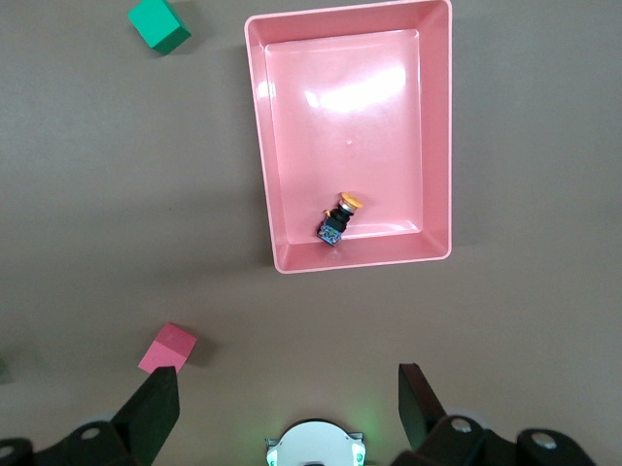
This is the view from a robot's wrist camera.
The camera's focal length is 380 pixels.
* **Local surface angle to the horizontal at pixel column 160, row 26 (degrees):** 3°
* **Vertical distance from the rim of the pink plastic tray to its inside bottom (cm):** 9.1 centimeters
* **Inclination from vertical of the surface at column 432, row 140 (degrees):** 5°
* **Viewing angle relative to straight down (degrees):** 16°
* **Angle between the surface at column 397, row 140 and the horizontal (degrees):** 1°
